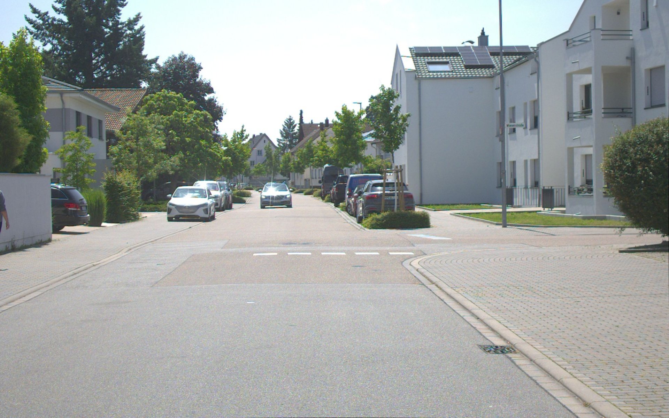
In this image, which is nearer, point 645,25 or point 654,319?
point 654,319

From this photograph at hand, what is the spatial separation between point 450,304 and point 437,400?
654 centimetres

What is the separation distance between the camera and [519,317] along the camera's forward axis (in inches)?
523

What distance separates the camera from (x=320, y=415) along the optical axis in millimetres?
7887

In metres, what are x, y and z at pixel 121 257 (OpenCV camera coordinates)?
(-4.45, 1.10, 25.17)

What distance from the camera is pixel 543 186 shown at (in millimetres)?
58394

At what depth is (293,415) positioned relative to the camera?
792 centimetres

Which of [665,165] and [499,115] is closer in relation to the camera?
[665,165]

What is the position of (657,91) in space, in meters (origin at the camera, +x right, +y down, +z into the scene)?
(11.59, -4.02, 42.54)

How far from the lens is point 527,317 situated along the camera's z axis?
43.6 ft

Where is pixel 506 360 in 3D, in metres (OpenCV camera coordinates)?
(1.52, 1.35, 10.43)

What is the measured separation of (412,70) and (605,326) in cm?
6002

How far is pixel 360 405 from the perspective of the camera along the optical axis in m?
8.23

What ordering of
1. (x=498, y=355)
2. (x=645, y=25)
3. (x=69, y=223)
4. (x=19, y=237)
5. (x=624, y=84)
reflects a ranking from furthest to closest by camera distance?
(x=624, y=84), (x=645, y=25), (x=69, y=223), (x=19, y=237), (x=498, y=355)

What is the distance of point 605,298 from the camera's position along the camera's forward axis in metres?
15.1

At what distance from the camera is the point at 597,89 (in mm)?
49366

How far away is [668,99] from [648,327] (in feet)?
103

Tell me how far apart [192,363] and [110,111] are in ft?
212

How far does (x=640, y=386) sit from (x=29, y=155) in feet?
73.3

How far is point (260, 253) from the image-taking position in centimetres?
2448

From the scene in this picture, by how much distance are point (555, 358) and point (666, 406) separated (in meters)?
2.10

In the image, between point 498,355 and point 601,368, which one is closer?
point 601,368

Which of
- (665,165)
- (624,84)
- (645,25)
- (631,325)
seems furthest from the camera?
(624,84)
